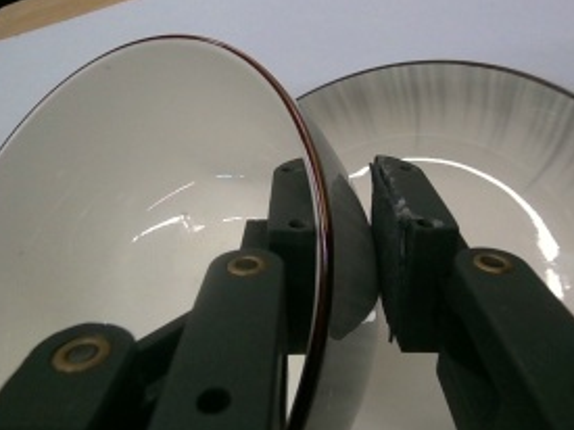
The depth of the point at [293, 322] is 81 mm.
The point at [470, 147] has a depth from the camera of 162 mm.
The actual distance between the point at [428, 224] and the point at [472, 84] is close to 96 mm.
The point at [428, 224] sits 80 mm from the camera.
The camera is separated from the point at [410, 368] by 148 mm.
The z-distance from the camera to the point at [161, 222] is 194 mm.
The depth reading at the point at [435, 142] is 171 mm.
